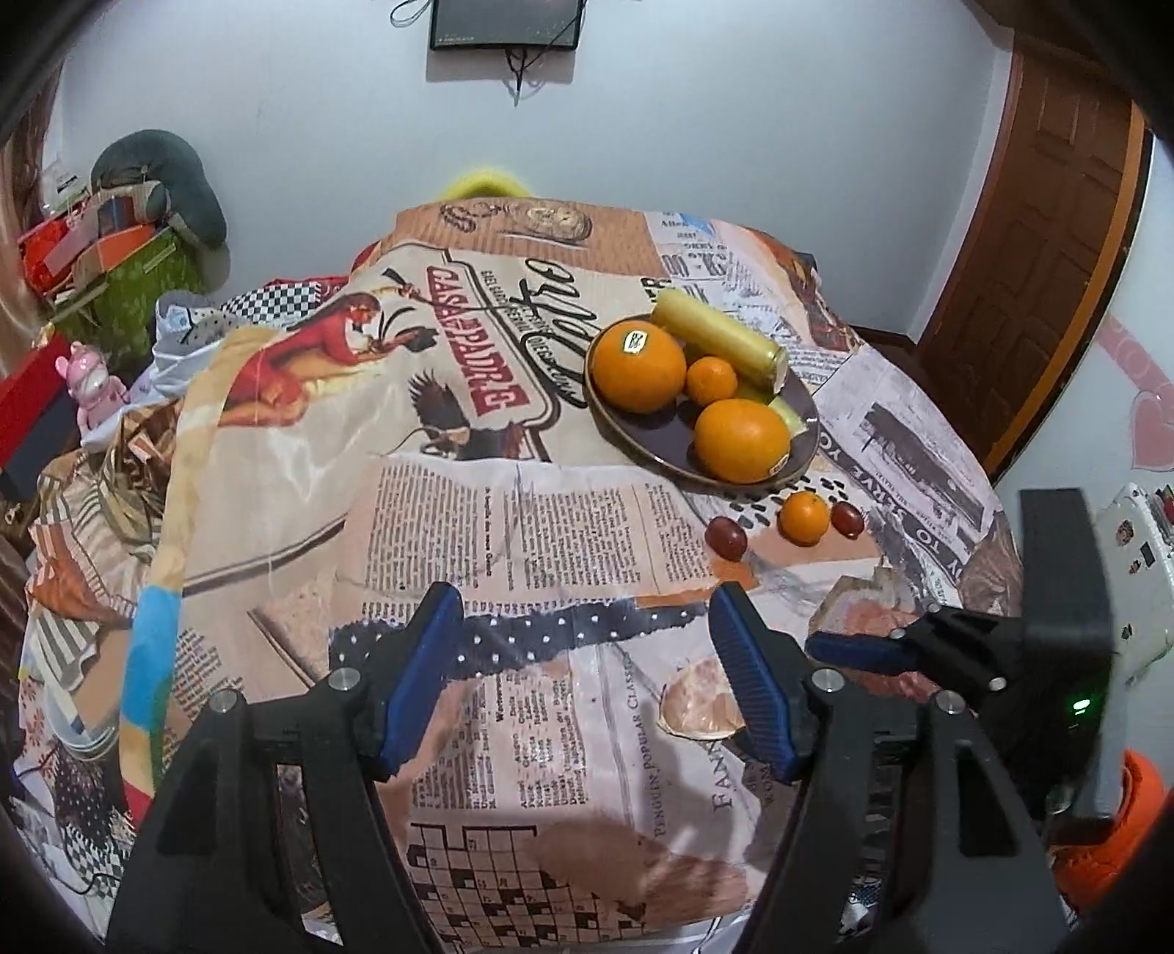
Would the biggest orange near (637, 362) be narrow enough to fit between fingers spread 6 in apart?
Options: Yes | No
Yes

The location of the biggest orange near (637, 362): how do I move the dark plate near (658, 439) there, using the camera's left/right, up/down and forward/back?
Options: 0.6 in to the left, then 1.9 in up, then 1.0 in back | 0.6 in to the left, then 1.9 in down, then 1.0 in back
0.6 in to the left, then 1.9 in up, then 1.0 in back

